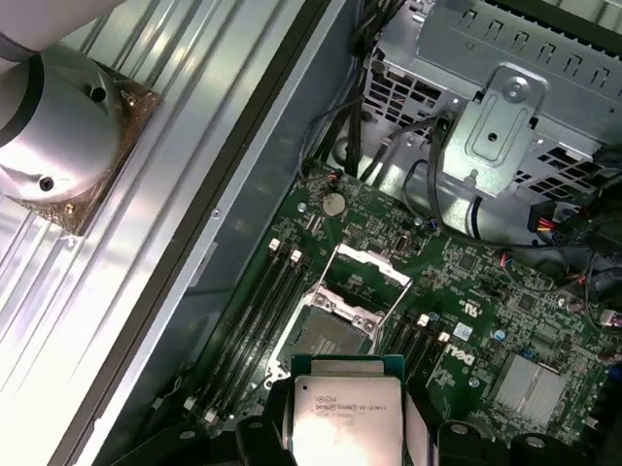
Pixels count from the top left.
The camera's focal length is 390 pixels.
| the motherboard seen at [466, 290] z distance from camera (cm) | 32.3 |
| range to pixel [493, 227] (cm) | 33.9 |
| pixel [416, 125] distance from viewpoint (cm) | 32.2 |
